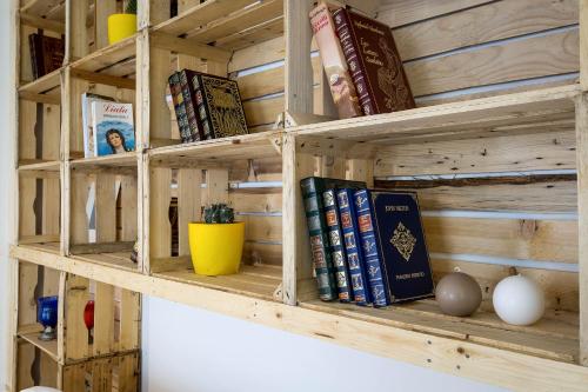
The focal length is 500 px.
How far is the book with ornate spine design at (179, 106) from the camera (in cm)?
181.2
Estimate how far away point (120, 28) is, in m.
2.137
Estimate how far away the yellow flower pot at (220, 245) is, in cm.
173.4
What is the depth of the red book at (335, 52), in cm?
131.1
